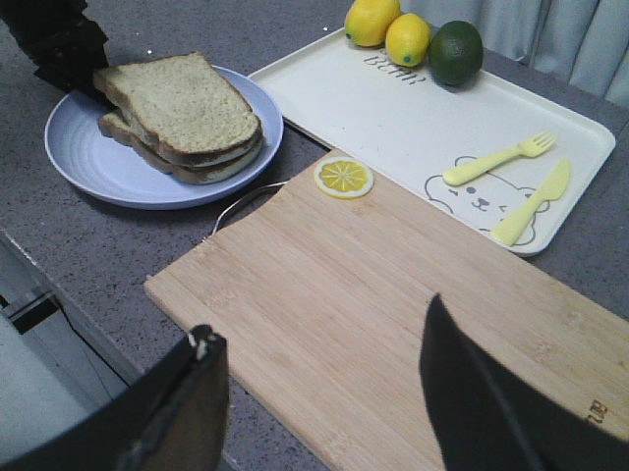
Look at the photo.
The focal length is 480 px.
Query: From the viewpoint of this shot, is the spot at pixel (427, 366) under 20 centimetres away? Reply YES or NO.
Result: YES
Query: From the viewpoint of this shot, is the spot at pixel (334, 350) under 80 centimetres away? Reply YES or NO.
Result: YES
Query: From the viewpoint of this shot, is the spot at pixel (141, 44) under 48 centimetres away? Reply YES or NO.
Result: NO
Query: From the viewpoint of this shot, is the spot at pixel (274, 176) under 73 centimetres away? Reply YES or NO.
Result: YES
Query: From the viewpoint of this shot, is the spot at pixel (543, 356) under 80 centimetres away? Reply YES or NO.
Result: YES
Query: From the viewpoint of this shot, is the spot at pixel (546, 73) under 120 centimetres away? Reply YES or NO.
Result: YES
